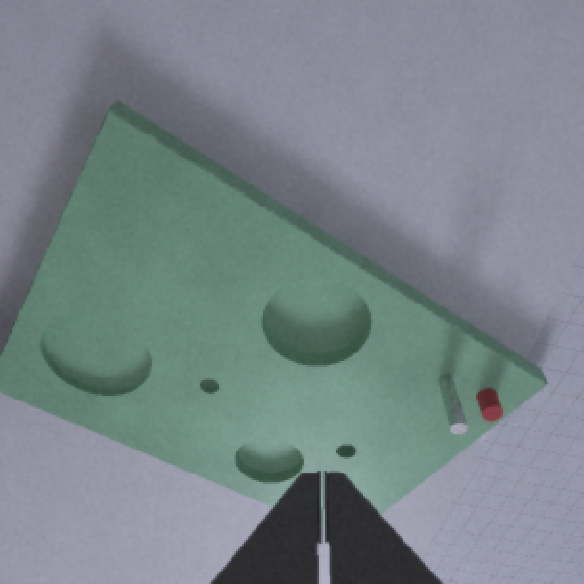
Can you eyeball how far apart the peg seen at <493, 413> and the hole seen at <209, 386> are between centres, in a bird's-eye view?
10 centimeters
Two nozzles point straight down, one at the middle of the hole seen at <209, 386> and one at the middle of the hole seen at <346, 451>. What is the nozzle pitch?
6 centimeters
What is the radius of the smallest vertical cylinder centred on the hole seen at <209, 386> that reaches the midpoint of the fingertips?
5 centimeters
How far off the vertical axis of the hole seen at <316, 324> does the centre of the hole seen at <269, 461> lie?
7 centimeters
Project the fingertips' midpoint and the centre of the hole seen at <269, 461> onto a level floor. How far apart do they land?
7 centimeters
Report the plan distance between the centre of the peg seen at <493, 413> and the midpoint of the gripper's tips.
7 centimeters
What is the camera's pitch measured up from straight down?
33°
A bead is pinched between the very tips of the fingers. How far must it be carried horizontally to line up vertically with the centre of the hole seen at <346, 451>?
6 centimeters
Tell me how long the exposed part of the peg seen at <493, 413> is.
1 centimeter
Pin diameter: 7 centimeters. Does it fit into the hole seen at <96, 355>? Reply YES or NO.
NO
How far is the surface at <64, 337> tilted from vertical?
90°
